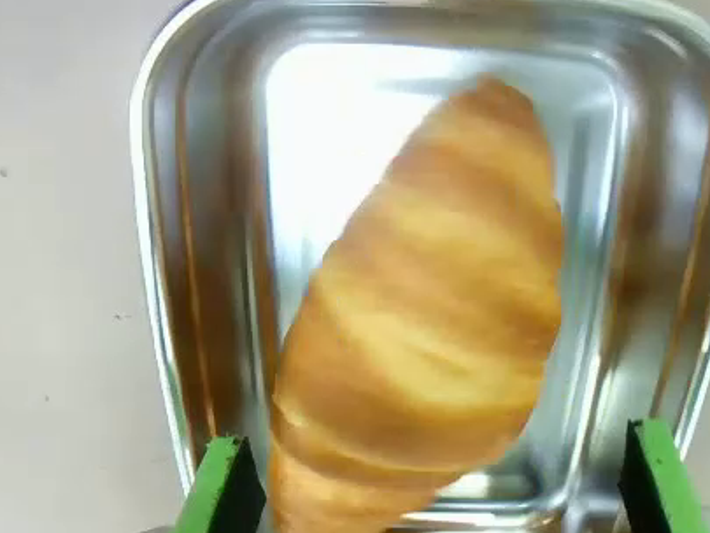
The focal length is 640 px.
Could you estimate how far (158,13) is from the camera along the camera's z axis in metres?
0.176

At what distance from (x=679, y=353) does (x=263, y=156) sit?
0.131 m

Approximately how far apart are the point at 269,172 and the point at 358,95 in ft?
0.115

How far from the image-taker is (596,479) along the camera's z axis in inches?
7.69

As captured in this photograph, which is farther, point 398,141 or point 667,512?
point 398,141

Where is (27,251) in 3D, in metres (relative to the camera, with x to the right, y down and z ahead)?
(-0.115, -0.007, 0.204)

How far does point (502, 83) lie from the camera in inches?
6.80

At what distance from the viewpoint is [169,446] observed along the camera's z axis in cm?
22.2

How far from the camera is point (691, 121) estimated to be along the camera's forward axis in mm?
149

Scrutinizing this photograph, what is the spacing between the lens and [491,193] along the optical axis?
0.473ft

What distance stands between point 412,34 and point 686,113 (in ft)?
0.254

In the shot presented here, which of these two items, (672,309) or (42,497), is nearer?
(672,309)

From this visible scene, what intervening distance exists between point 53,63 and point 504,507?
21.4 centimetres

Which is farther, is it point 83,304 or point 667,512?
point 83,304

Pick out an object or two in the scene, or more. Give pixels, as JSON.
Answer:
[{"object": "golden-brown crescent croissant", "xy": [418, 316]}, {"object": "shallow rectangular stainless-steel tray", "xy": [684, 71]}]

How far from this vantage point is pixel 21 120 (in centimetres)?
18.9

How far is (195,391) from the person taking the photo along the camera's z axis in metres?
0.172

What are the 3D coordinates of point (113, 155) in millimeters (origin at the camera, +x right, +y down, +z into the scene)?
(-76, -36, 190)
